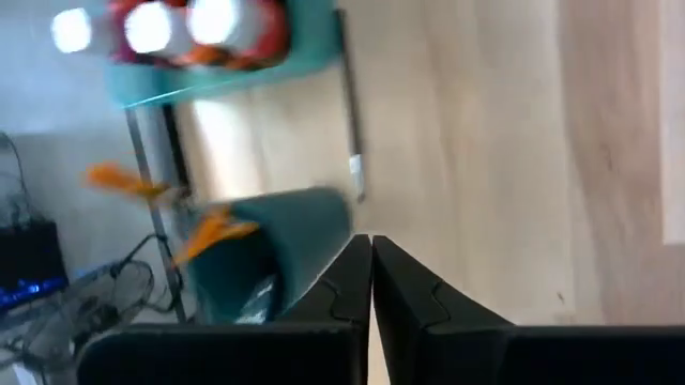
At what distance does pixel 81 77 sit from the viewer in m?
1.790

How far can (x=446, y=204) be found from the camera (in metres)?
0.242

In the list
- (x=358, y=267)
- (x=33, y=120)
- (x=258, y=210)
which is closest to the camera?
(x=358, y=267)

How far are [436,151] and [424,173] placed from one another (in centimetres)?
1.8

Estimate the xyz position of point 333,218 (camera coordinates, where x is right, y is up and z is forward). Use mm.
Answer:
(-8, -17, 249)

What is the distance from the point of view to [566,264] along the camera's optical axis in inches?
8.53

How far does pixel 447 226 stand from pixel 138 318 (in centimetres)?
206.5

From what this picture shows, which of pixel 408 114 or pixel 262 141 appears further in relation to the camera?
pixel 262 141

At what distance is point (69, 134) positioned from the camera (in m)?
1.948

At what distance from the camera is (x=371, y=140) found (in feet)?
0.839

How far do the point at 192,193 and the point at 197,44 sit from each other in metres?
0.177

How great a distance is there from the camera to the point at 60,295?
7.335 ft

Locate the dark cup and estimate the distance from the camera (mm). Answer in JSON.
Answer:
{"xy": [289, 241], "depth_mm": 187}

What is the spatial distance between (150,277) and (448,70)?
182.4 centimetres

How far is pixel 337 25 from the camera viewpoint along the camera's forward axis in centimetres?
24.6

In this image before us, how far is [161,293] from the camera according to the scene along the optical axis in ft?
5.971

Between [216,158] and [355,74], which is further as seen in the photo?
[216,158]

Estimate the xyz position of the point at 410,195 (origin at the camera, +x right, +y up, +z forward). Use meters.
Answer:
(0.048, 0.000, 0.252)
